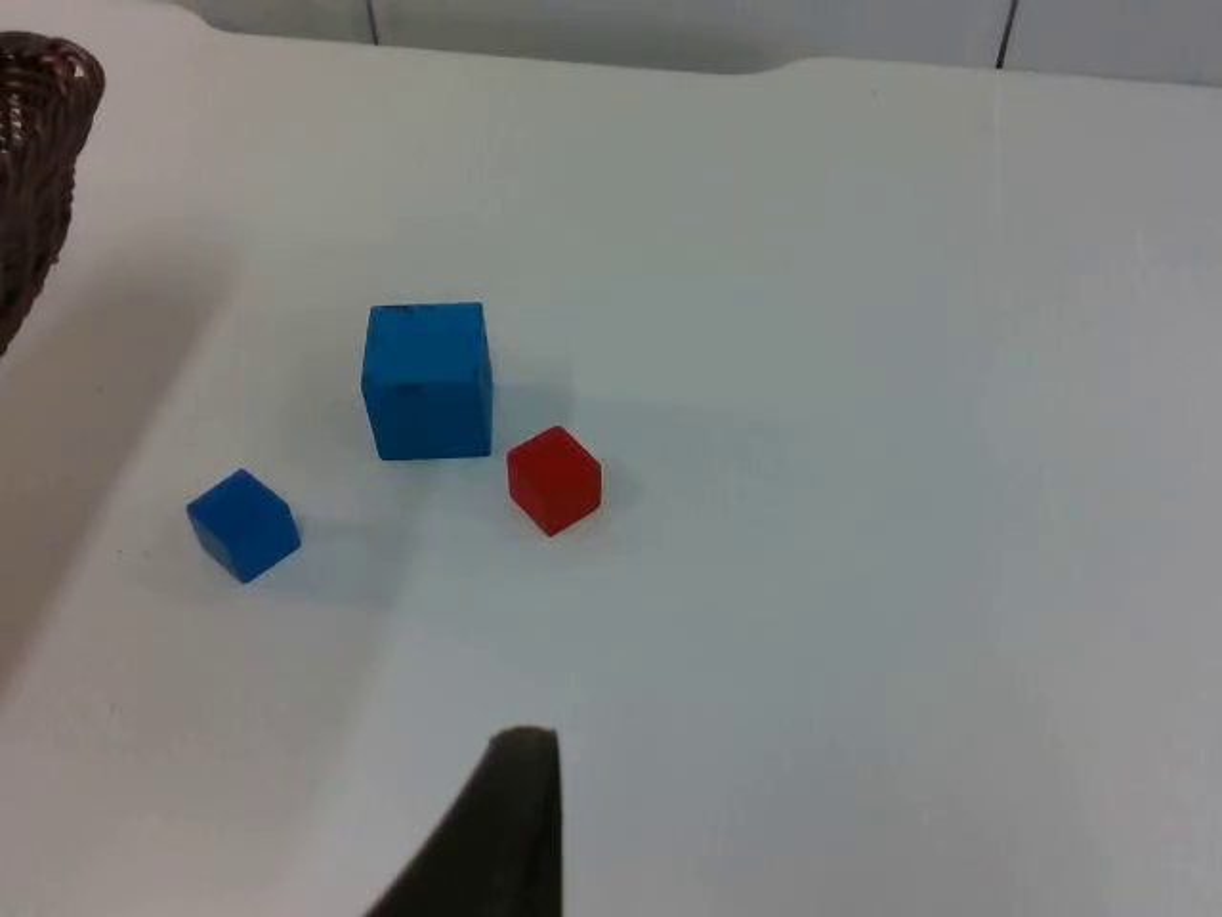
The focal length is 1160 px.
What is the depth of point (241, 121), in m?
0.70
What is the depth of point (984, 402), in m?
0.53
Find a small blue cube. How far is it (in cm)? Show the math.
Pixel: (241, 522)
Opposite edges: (216, 484), (272, 566)
Size in the image = √((272 - 216)² + (566 - 484)²) = 99 px
Physical size ≈ 4.0 cm
Depth = focal length × physical size / size in the image = 1160 × 4.0 / 99 = 46.9 cm
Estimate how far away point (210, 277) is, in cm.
60.5
